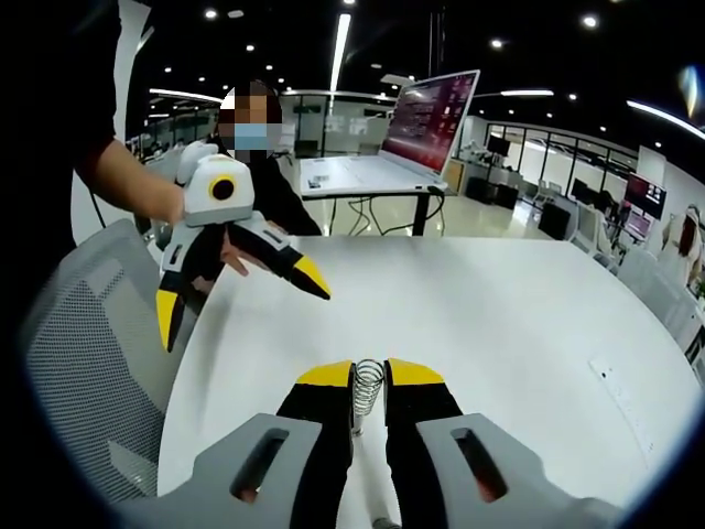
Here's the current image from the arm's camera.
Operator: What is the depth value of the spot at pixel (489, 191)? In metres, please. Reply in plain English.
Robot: The spot at pixel (489, 191) has a depth from the camera of 4.265 metres.
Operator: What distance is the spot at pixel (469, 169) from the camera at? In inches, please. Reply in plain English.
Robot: Measured from the camera, the spot at pixel (469, 169) is 171.5 inches away.
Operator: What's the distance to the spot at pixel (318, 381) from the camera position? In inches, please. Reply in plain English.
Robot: In camera coordinates, the spot at pixel (318, 381) has a depth of 3.3 inches.
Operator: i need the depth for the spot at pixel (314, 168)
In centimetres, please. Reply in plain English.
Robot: Looking through the camera, the spot at pixel (314, 168) is about 48.7 centimetres away.
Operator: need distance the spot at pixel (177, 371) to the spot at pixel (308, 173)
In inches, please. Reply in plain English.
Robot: distance from the spot at pixel (177, 371) to the spot at pixel (308, 173) is roughly 16.3 inches
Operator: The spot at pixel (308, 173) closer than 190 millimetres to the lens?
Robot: Nope.
